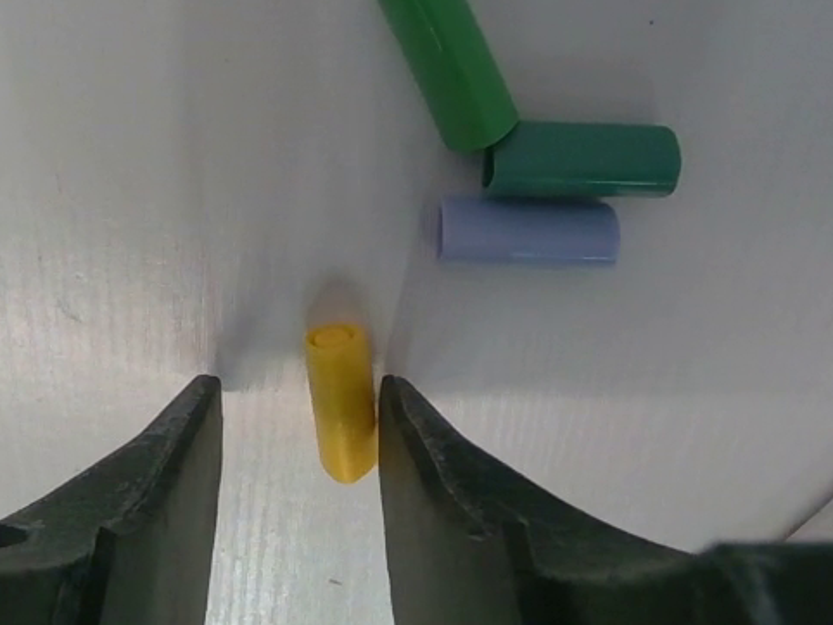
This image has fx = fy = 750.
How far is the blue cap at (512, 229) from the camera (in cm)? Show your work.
Actual span ≈ 3.0 cm
Opposite edges: (439, 227), (618, 233)
Span in pixels = √((618 − 439)² + (233 − 227)²) = 179 px
Distance = focal length × actual span / span in pixels = 750 × 3.0 / 179 = 12.6 cm
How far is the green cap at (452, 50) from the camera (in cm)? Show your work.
Actual span ≈ 1.2 cm
Opposite edges: (412, 70), (482, 37)
Span in pixels = √((482 − 412)² + (70 − 37)²) = 77 px
Distance = focal length × actual span / span in pixels = 750 × 1.2 / 77 = 11.7 cm
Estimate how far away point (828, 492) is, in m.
0.153
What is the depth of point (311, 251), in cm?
14.0
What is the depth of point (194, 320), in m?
0.148
